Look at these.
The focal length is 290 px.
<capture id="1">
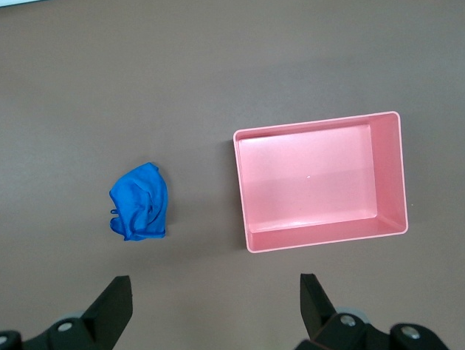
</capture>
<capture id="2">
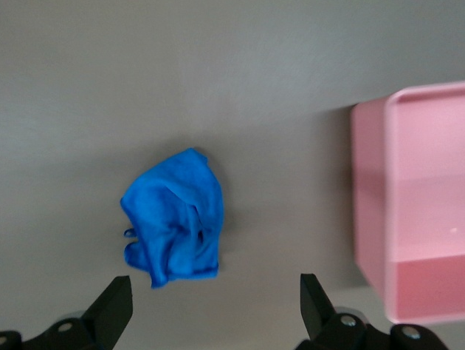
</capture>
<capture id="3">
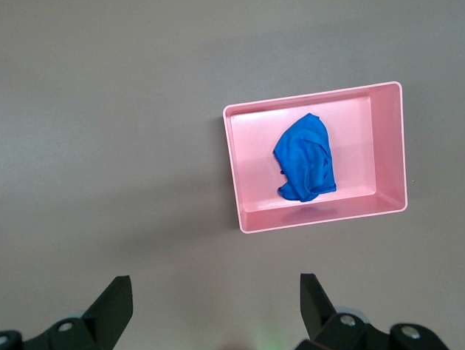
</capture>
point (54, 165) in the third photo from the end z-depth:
25.4 inches
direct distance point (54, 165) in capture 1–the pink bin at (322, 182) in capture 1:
23.9 inches
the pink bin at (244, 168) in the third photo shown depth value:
24.5 inches
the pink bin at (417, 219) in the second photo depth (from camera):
14.5 inches
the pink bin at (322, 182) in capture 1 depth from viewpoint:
25.2 inches
